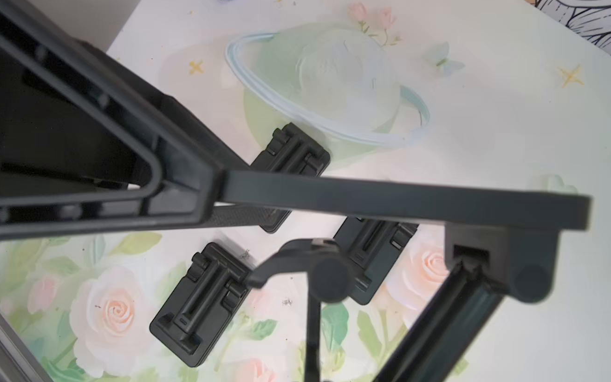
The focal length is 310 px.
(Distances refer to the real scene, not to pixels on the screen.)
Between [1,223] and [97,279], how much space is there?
0.36 meters

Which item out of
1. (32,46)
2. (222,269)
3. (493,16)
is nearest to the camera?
(32,46)

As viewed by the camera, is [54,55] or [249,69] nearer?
[54,55]

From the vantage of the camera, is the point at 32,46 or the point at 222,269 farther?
the point at 222,269

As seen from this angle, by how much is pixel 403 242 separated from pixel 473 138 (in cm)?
14.9

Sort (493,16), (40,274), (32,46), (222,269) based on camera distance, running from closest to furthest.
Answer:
(32,46)
(222,269)
(40,274)
(493,16)

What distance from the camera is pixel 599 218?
1.105 feet

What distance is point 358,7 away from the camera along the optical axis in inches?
16.97

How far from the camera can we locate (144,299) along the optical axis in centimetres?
35.7

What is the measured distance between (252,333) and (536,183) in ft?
1.17

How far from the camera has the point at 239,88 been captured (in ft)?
1.36

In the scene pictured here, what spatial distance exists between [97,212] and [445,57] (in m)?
0.43

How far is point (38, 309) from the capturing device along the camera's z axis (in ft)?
1.19

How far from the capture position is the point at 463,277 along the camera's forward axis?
0.263 feet

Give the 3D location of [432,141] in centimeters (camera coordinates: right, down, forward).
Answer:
(15.1, -5.2, 37.5)

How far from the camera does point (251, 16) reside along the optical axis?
0.44 meters

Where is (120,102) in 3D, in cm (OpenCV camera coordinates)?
(-4.1, -1.8, 7.2)

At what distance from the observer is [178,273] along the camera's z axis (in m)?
0.36

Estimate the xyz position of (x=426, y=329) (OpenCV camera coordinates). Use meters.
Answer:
(0.031, 0.033, 0.077)

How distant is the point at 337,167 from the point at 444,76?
17.1 cm

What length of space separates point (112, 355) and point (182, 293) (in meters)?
0.11

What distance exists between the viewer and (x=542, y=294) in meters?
0.07

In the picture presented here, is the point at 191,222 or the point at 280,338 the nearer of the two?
the point at 191,222
